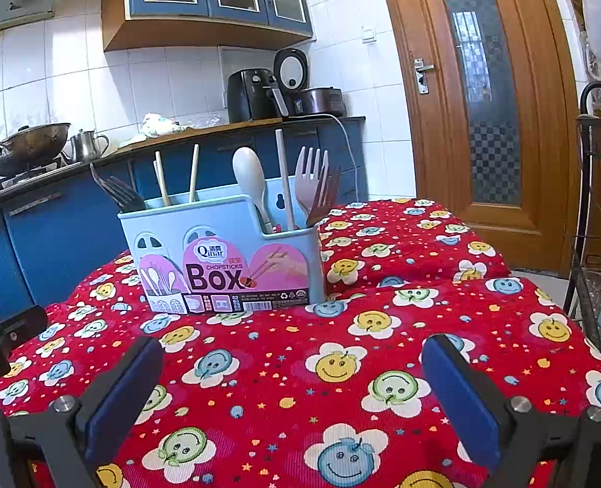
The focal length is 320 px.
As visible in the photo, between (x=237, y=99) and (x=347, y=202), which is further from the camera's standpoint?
(x=347, y=202)

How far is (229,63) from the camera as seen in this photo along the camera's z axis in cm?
148.1

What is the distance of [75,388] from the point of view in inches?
7.32

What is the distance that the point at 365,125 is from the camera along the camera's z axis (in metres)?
1.597

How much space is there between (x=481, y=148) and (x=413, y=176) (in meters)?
0.403

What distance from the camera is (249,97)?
126.9cm

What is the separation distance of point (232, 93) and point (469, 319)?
4.682 feet

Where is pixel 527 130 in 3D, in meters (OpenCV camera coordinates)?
(1.022, -0.507, 1.069)

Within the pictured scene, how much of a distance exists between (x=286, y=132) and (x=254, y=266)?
1.028 meters

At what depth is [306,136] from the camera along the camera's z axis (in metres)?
1.277

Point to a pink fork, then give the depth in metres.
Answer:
(309,179), 0.232 metres

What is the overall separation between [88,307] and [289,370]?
0.285m

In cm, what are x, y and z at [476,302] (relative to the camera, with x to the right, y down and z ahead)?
(14.3, 4.7, 22.4)

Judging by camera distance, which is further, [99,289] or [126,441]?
[99,289]

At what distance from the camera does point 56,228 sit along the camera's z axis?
0.606 m

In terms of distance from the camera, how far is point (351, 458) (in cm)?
12.2

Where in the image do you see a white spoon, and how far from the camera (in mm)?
(250, 184), 296 mm

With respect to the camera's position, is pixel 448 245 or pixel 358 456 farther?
pixel 448 245

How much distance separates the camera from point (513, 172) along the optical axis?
1.188m
